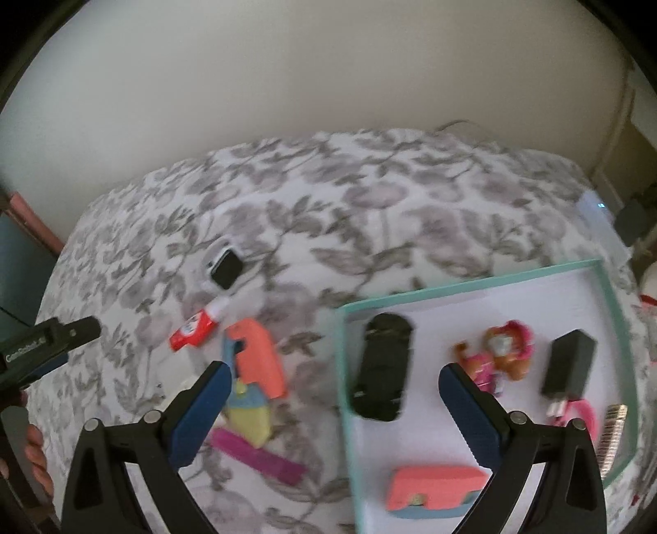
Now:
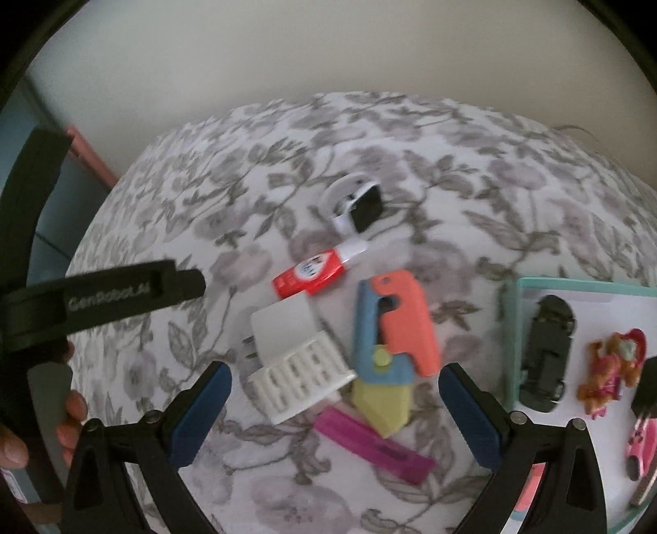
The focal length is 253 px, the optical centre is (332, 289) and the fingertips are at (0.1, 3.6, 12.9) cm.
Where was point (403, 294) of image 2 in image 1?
[248, 337]
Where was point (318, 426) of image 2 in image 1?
[214, 444]
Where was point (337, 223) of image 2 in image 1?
[205, 287]
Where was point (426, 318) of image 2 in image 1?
[268, 353]
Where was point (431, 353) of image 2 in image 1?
[274, 380]
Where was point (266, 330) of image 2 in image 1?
[167, 377]
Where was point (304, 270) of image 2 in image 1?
[186, 328]
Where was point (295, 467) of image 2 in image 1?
[210, 477]
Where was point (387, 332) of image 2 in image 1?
[240, 368]
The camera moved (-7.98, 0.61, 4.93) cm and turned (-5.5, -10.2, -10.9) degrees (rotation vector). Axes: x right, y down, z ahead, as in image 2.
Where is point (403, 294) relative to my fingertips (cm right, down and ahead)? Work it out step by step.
In image 1: (248, 337)
Lens distortion: small
With the camera's turn undone = (248, 337) rotated by (5.5, 10.2, 10.9) degrees = (291, 299)
Disparity in x = 291 − 403 = -112 px
Pixels from centre = 291 − 332 = -41 px
Depth = (focal length × move right − pixels from centre × move ahead) / disparity = (253 × (-7.98) − (-41) × 4.93) / (-112) = (-2018.94 − (-202.13)) / (-112) = -1816.81 / (-112) = 16.2 cm
Right of the camera = (x − centre x) × depth / focal length = (403 − 332) × 16.2 / 253 = 4.5 cm
Down from the camera = (y − centre y) × depth / focal length = (294 − 289) × 16.2 / 253 = 0.3 cm
Offset = (right, down, depth) − fingertips = (4.5, 0.3, 16.2) − (0.1, 3.6, 12.9) = (4.4, -3.3, 3.3) cm
Would closing now pinch that exact spot? no
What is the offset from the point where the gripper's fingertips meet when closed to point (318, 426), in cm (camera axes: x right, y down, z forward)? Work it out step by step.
In image 1: (214, 444)
Lens distortion: too large to triangulate
Estimated depth ≈ 14.3 cm
Right of the camera ≈ -0.9 cm
Down from the camera ≈ 8.6 cm
Offset = (right, down, depth) − fingertips = (-0.9, 8.6, 14.3) − (0.1, 3.6, 12.9) = (-1.0, 5.0, 1.4) cm
Would closing now pinch that exact spot? no
